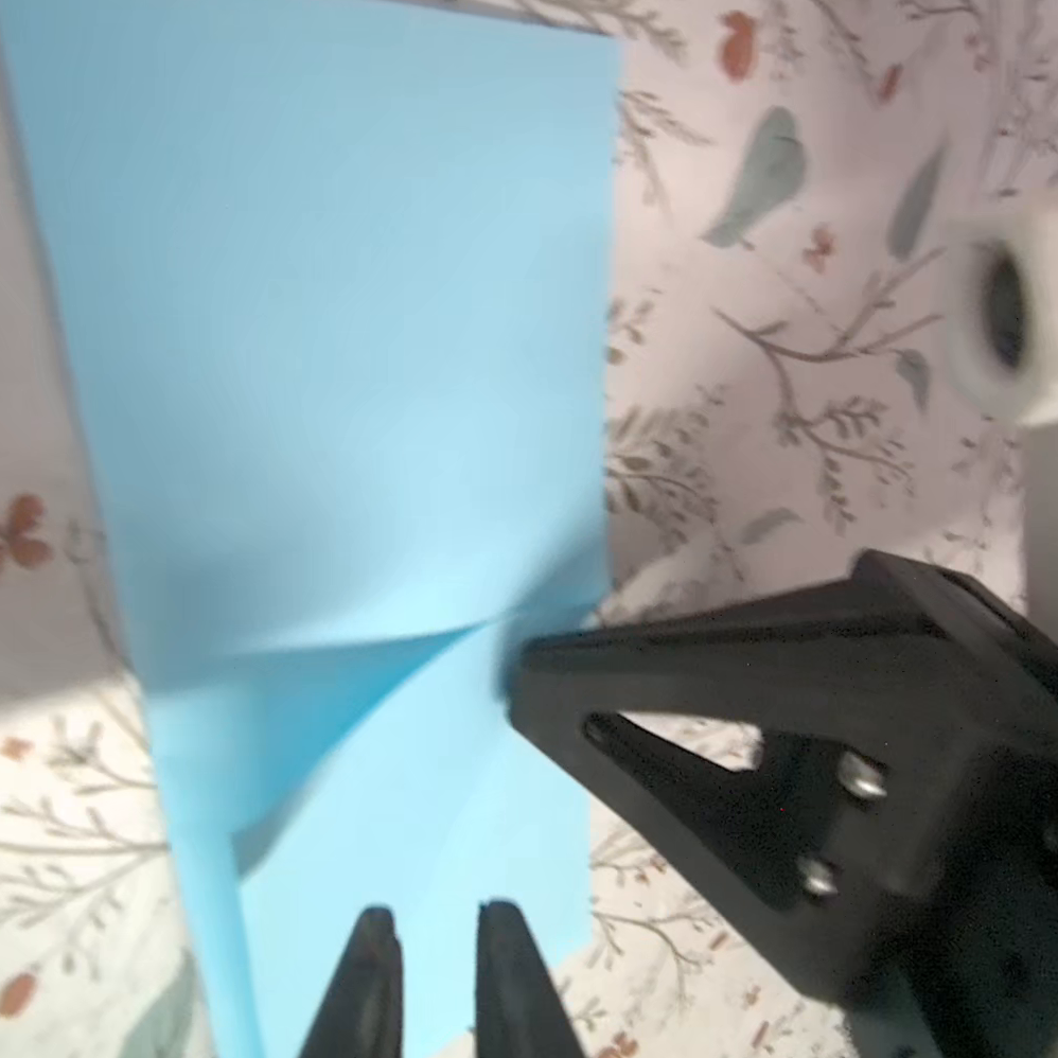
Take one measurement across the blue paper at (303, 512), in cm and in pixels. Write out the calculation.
Real span ≈ 9.6 cm
Edge pixels: (109, 555), (601, 448)
Span in pixels = √((601 − 109)² + (555 − 448)²) = 504 px
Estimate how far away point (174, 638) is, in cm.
11.8
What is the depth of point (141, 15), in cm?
9.3
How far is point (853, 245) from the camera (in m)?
0.175
